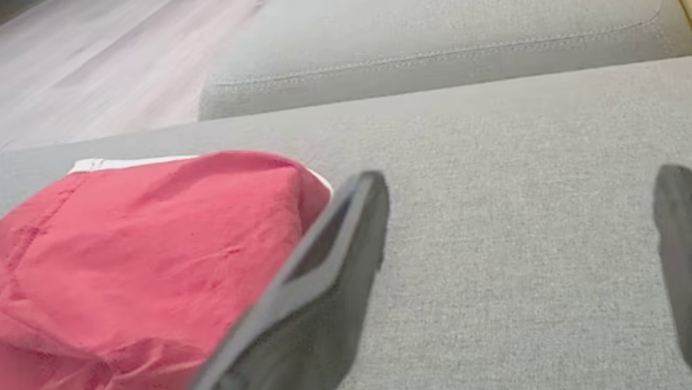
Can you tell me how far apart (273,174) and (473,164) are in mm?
119

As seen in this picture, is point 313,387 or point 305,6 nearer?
point 313,387

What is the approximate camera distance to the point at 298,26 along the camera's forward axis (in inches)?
31.14

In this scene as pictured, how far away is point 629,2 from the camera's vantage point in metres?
0.645

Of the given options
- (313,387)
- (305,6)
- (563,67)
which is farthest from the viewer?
(305,6)

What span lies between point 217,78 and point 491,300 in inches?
22.13

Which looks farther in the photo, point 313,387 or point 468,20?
point 468,20

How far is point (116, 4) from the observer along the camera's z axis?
2717mm

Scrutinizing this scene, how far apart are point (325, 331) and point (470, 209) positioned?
0.276m

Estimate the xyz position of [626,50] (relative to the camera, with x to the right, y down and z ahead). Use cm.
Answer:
(27.9, -14.5, 61.8)

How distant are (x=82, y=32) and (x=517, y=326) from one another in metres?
2.467

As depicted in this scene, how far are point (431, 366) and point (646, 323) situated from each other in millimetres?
91

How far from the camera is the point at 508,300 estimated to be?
294 mm

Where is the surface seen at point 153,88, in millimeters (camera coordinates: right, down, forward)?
(-473, -275, 1826)

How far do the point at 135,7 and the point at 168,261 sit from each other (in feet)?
8.219

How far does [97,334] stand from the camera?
281mm

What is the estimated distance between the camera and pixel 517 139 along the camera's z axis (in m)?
0.401

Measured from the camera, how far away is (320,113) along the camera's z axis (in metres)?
0.539

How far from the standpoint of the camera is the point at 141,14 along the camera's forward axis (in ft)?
8.276

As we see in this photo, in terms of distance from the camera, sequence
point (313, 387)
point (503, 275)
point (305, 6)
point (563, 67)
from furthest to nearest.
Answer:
point (305, 6), point (563, 67), point (503, 275), point (313, 387)

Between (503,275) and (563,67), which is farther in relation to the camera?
(563,67)

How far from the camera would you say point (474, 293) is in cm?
30.4

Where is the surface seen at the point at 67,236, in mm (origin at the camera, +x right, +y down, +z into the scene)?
(-120, 17, 334)
